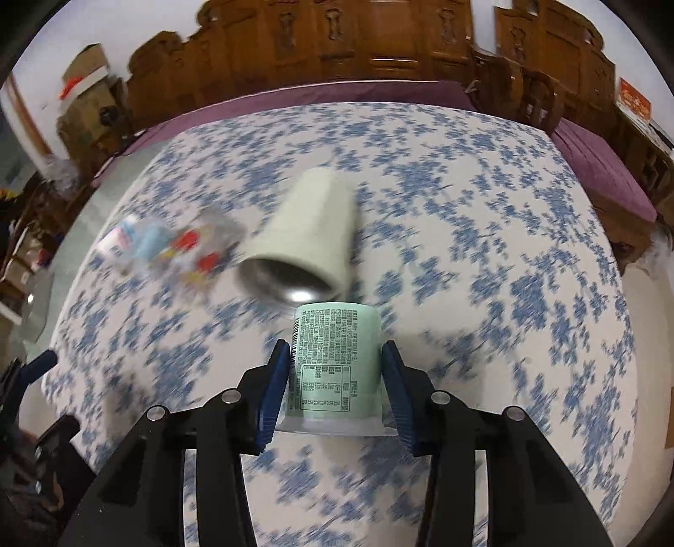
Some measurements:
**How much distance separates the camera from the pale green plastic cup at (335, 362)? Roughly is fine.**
0.11 metres

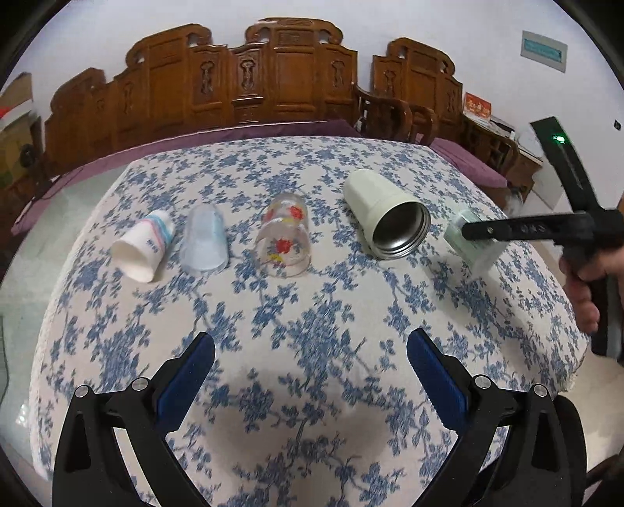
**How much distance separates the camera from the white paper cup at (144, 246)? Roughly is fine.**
0.24 metres

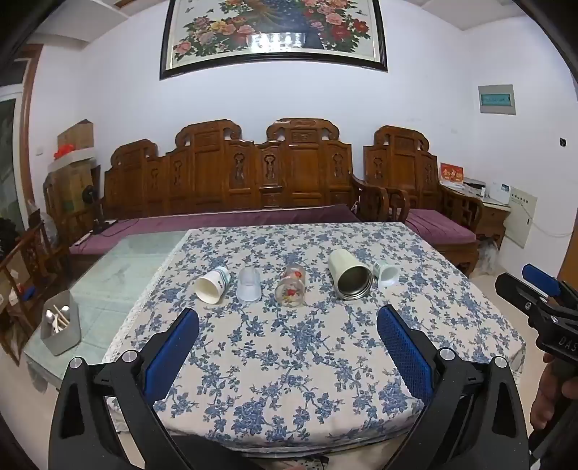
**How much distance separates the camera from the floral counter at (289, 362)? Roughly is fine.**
0.36 metres

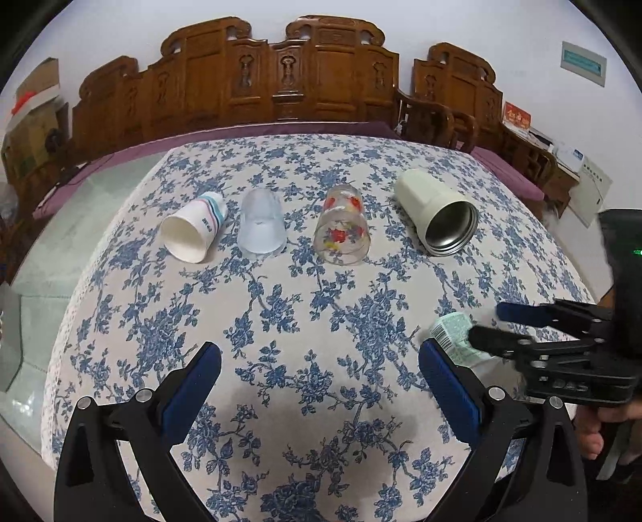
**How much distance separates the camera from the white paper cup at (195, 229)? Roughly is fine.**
0.25 metres

